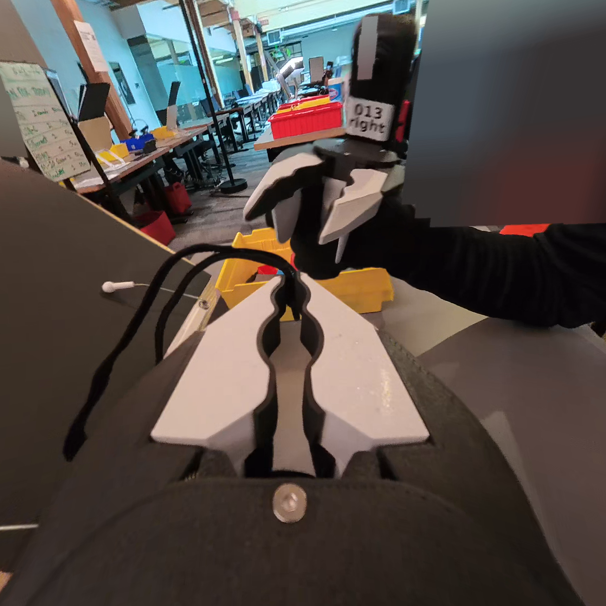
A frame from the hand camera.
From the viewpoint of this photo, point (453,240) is 325 mm away.
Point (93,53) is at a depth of 3243 mm.
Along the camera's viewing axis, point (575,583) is 234 mm out.
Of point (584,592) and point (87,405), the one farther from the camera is point (584,592).
